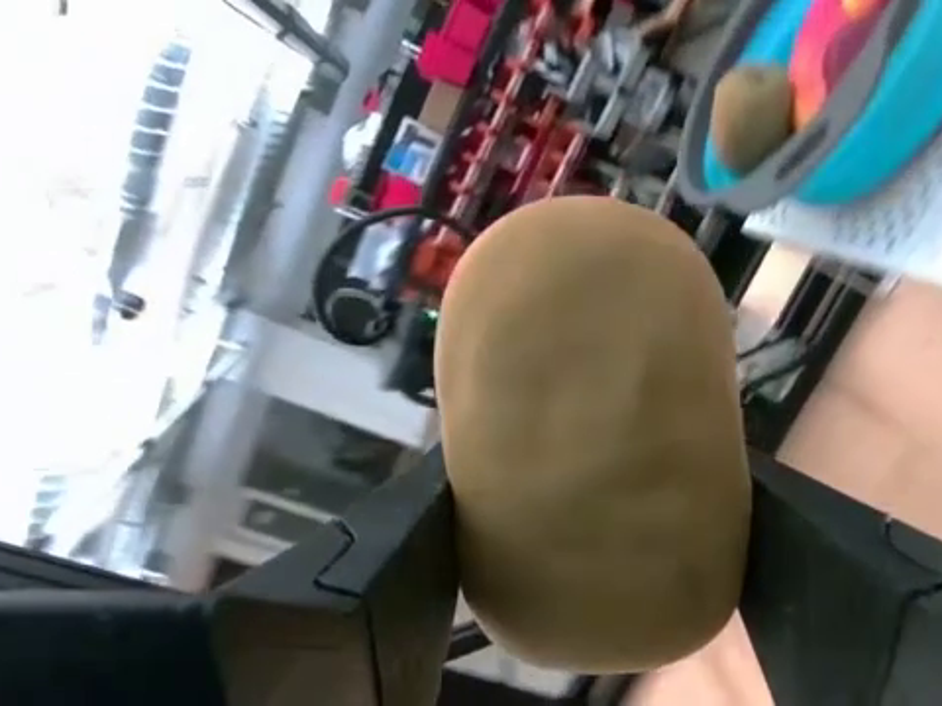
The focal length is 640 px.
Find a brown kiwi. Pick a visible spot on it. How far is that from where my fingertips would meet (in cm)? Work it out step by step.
Where the fingertips would meet: pixel (584, 465), depth ≈ 10.9 cm
Brown kiwi: pixel (591, 424), depth ≈ 8.5 cm
Forward = object depth - fingertip depth = 8.5 - 10.9 = -2.4 cm
Right of the fingertips ≈ -0.1 cm
Down from the fingertips ≈ -1.0 cm
Straight-line distance = sqrt(forward^2 + right^2 + down^2) = sqrt((-2.4)^2 + (-0.1)^2 + (-1.0)^2) = 2.6 cm
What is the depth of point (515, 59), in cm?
201.9
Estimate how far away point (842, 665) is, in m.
0.067
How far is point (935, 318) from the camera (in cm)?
45.9
